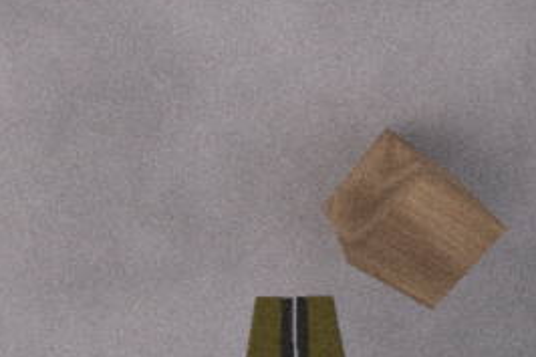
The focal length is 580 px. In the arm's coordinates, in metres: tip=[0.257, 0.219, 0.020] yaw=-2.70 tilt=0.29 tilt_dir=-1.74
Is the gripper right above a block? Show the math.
Block: pixel (410, 220)
Spot straight below the gripper: (262, 194)
Gap right in the image: about 0.036 m
Gap up in the image: about 0.005 m (measured parallel to the ground, though from here the point appears below the landing spot)
Image right, in the arm's axes = (cos(yaw), sin(yaw)) = (cos(-2.70), sin(-2.70)) = (-0.904, -0.427)
Image up, in the arm's axes = (-sin(yaw), cos(yaw)) = (0.427, -0.904)
Move = gap right * image right + gap up * image up = 0.036 * (-0.904, -0.427) + 0.005 * (0.427, -0.904) = (-0.030, -0.020) m
Target = tip + move = (0.257, 0.219) + (-0.030, -0.020) = (0.227, 0.199) m
Distance to move = sqrt((-0.030)^2 + (-0.020)^2) = 0.036 m
Lined up (within 0.02 m)? 0.036 >= 0.02, so no
